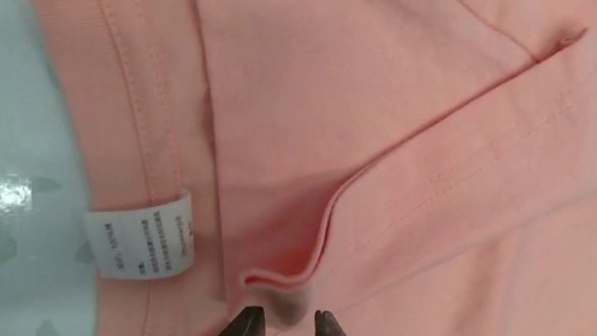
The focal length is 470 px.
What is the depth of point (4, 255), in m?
0.144
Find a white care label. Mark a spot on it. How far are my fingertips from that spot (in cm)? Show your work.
Where the fingertips would meet: pixel (288, 317), depth ≈ 14.8 cm
White care label: pixel (140, 245), depth ≈ 15.7 cm
Ahead = object depth - fingertip depth = 15.7 - 14.8 = 0.9 cm
Right of the fingertips ≈ -5.0 cm
Down from the fingertips ≈ -2.3 cm
Distance = sqrt(ahead^2 + right^2 + down^2) = sqrt(0.9^2 + (-5.0)^2 + (-2.3)^2) = 5.6 cm
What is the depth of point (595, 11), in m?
0.191
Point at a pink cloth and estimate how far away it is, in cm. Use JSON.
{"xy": [444, 152], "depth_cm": 18.0}
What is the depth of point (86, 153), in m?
0.141
